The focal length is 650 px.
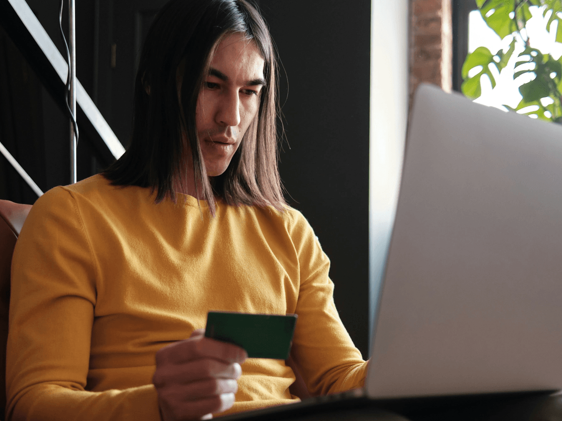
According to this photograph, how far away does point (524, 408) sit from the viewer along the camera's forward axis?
29.0 inches

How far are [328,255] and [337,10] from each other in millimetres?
878

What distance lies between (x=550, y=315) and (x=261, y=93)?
0.74m

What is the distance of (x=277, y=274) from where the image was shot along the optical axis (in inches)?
43.7

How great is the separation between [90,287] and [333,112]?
5.10 ft

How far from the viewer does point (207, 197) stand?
3.66 ft

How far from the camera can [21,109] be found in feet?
8.85

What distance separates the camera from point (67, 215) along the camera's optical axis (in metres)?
0.94

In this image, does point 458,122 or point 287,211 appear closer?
point 458,122

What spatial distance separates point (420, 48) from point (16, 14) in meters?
2.26

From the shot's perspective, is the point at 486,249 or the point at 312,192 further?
the point at 312,192

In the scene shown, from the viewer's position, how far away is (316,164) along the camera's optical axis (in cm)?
233

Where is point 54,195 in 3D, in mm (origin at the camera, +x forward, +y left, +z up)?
(961, 338, 22)

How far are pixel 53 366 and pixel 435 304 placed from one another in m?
0.51

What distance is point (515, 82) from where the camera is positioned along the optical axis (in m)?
3.18

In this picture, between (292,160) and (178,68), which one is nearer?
(178,68)

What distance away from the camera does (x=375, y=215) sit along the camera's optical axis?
237cm

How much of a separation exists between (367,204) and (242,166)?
1.10 meters

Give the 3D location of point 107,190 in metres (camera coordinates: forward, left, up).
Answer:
(1.04, 0.28, 0.03)

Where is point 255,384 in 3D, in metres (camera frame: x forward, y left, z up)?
(0.97, 0.04, -0.26)

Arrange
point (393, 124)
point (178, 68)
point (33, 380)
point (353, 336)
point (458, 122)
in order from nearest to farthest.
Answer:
point (458, 122) < point (33, 380) < point (178, 68) < point (353, 336) < point (393, 124)

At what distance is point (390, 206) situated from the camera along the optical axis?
9.25 feet

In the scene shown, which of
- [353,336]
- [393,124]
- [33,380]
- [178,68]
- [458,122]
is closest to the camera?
[458,122]
